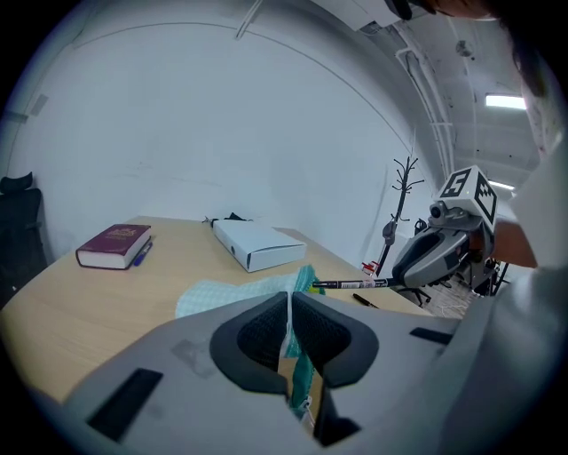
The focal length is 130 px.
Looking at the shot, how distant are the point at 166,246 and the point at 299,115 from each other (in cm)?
100.7

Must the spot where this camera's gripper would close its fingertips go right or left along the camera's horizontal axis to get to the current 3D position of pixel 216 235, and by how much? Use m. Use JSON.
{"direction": "left", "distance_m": 0.289}

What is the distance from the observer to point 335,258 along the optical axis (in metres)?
0.566

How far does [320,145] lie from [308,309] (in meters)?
1.036

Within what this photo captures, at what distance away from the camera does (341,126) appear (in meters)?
0.883

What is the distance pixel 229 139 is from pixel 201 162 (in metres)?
0.199

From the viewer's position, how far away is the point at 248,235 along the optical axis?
0.432 m

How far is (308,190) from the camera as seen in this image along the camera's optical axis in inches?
36.51

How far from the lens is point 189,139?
540mm

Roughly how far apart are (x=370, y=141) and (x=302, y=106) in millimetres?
786

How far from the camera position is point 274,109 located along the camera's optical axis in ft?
2.186

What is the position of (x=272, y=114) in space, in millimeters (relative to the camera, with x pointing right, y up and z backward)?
(-88, 682, -671)

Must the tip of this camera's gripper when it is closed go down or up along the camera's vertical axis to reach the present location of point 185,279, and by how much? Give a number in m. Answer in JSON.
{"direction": "down", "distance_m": 0.067}

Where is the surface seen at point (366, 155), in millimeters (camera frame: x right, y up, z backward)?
(749, 675, -1069)

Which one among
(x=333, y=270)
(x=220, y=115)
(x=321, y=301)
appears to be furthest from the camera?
(x=220, y=115)

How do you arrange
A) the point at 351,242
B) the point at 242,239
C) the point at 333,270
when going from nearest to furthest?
the point at 242,239, the point at 333,270, the point at 351,242

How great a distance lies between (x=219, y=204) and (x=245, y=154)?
324 millimetres

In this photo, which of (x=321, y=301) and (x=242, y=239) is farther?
(x=242, y=239)

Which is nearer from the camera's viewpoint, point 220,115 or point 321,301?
point 321,301

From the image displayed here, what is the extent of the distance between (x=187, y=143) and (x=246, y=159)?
33.4 centimetres

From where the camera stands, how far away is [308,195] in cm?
94.0

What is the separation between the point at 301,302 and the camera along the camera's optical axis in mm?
93

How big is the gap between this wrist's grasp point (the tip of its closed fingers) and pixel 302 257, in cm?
39.3

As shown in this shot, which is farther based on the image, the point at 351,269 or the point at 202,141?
the point at 202,141

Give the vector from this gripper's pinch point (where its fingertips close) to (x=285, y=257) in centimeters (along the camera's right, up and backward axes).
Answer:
(-1.2, -4.5, -31.2)

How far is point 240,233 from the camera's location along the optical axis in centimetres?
44.0

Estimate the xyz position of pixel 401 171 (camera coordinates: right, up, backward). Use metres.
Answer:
(1.482, 0.705, -1.344)
